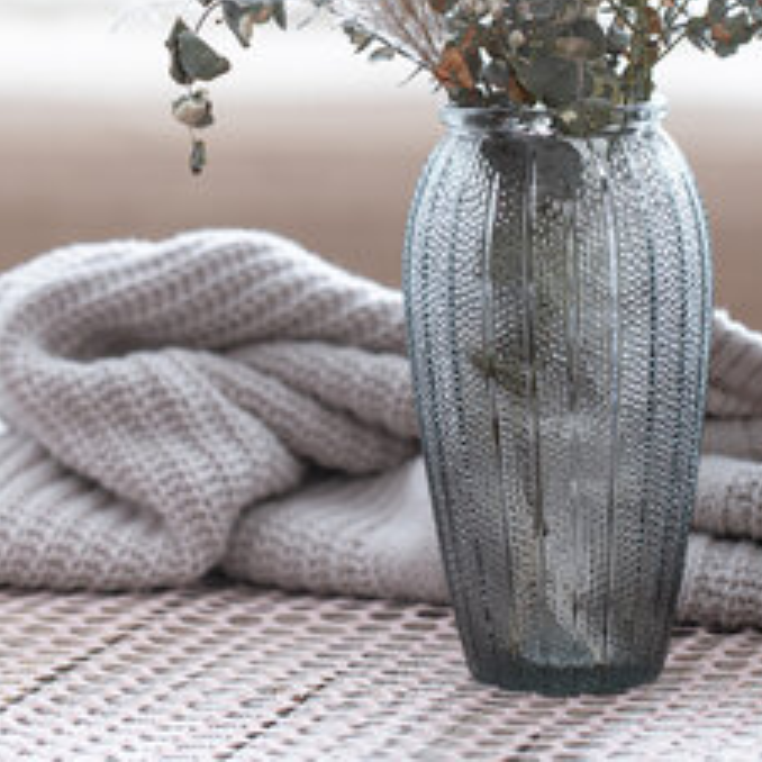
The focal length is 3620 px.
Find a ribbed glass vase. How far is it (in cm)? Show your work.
Location: (561, 389)
Opposite edges: (547, 119), (568, 692)
Span in the image = √((568 - 547)² + (692 - 119)²) = 573 px
Actual span ≈ 24.6 cm
Depth = focal length × actual span / span in the image = 3620 × 24.6 / 573 = 155.4 cm
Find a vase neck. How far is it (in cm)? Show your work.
Location: (547, 123)
Opposite edges: (443, 123), (662, 119)
Span in the image = √((662 - 443)² + (123 - 119)²) = 219 px
Actual span ≈ 9.4 cm
Depth = focal length × actual span / span in the image = 3620 × 9.4 / 219 = 155.4 cm
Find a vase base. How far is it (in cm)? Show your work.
Location: (564, 676)
Opposite edges: (473, 676), (655, 679)
Span in the image = √((655 - 473)² + (679 - 676)²) = 182 px
Actual span ≈ 7.9 cm
Depth = focal length × actual span / span in the image = 3620 × 7.9 / 182 = 157.1 cm
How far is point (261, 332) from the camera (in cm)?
179.5
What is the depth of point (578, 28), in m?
1.510
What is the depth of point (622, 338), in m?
1.545
